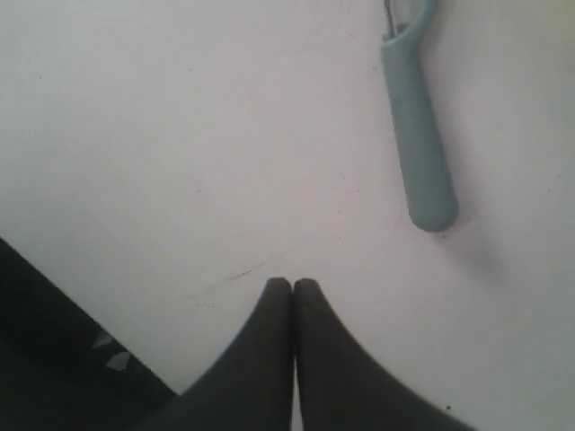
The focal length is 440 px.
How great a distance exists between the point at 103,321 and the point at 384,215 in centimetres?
18.6

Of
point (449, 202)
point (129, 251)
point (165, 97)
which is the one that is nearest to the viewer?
point (449, 202)

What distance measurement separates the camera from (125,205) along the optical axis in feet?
0.860

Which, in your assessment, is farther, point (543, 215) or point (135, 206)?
point (135, 206)

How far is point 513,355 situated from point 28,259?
0.295 meters

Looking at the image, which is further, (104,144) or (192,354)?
(192,354)

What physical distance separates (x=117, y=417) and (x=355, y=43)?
0.270 m

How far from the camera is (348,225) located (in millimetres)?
249

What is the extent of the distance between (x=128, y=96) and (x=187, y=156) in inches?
1.80

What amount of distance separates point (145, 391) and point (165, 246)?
0.102 metres

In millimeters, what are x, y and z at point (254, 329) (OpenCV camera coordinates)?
(-7, 27, 91)

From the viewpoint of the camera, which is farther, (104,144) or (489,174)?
(104,144)

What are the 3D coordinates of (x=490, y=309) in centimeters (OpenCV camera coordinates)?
(11.5, 6.3, 25.1)

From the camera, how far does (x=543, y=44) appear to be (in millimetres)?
216

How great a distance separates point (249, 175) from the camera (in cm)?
24.9

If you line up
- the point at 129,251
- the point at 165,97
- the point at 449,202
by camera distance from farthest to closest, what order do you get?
the point at 129,251 → the point at 165,97 → the point at 449,202

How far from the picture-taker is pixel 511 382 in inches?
10.21

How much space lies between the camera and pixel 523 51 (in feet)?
0.714

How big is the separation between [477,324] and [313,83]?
16.4 cm

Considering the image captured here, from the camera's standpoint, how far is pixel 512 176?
23.2 centimetres

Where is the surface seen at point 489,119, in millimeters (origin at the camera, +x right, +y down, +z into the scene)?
(103, -39, 227)

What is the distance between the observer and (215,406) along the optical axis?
65 millimetres

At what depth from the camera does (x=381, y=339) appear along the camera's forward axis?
10.36 inches
